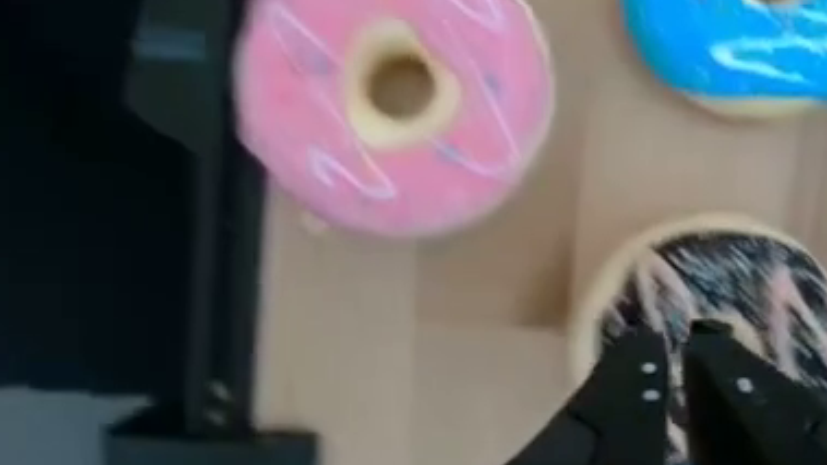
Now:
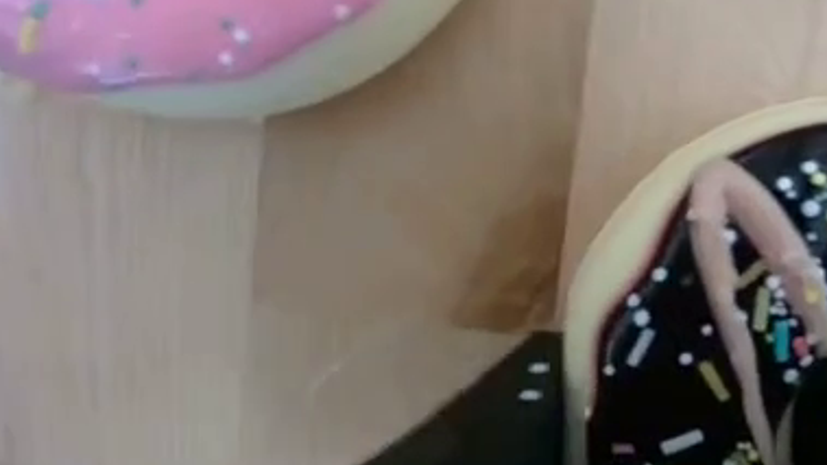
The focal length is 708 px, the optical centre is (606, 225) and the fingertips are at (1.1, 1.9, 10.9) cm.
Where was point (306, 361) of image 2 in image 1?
[443, 347]
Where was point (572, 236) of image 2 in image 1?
[576, 283]
